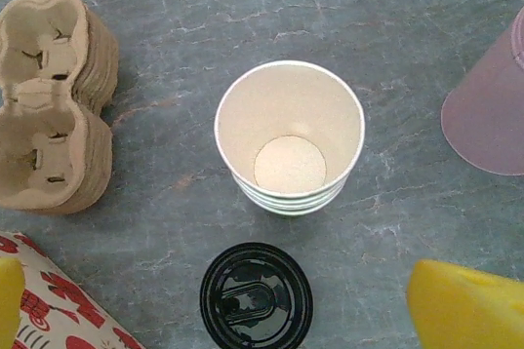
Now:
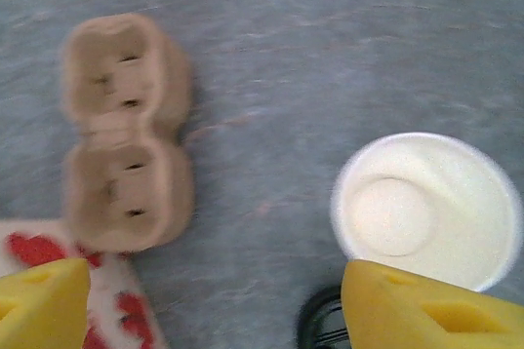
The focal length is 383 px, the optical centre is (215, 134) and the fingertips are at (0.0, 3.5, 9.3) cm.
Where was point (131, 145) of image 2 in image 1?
[51, 108]
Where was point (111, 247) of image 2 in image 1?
[23, 202]
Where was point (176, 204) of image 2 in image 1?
[93, 166]
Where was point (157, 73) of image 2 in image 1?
[83, 42]
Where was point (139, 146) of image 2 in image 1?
[59, 110]
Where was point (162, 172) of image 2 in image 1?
[80, 134]
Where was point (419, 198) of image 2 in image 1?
[312, 150]
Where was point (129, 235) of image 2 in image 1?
[42, 192]
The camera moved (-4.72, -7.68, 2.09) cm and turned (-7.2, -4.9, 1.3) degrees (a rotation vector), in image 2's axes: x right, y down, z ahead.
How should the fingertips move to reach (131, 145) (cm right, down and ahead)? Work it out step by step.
Same point in image 1: (51, 108)
Lens distortion: small
With the camera's turn undone = (51, 108) rotated by (7.2, 4.9, -1.3) degrees = (85, 64)
Shift in y = 64 − 145 = -81 px
Pixels from centre = 64 − 134 = -70 px
Depth = (focal length × move down − pixels from centre × move ahead) / shift = (383 × (-7.68) − (-70) × 2.09) / (-81) = (-2941.44 − (-146.3)) / (-81) = -2795.14 / (-81) = 34.5 cm
Right of the camera = (x − centre x) × depth / focal length = (131 − 215) × 34.5 / 383 = -7.6 cm
Down from the camera = (y − centre y) × depth / focal length = (145 − 134) × 34.5 / 383 = 1.0 cm
From the fingertips = (right, down, depth) − fingertips = (-7.6, 1.0, 34.5) − (0.0, 3.5, 9.3) = (-7.6, -2.5, 25.2) cm
Between the fingers? no
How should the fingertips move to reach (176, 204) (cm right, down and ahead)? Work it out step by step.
Same point in image 1: (93, 166)
Lens distortion: small
With the camera's turn undone = (93, 166) rotated by (7.2, 4.9, -1.3) degrees = (129, 120)
Shift in y = 120 − 204 = -84 px
Pixels from centre = 120 − 134 = -14 px
Depth = (focal length × move down − pixels from centre × move ahead) / shift = (383 × (-7.68) − (-14) × 2.09) / (-84) = (-2941.44 − (-29.26)) / (-84) = -2912.18 / (-84) = 34.7 cm
Right of the camera = (x − centre x) × depth / focal length = (176 − 215) × 34.7 / 383 = -3.5 cm
Down from the camera = (y − centre y) × depth / focal length = (204 − 134) × 34.7 / 383 = 6.3 cm
From the fingertips = (right, down, depth) − fingertips = (-3.5, 6.3, 34.7) − (0.0, 3.5, 9.3) = (-3.5, 2.8, 25.4) cm
Between the fingers? no
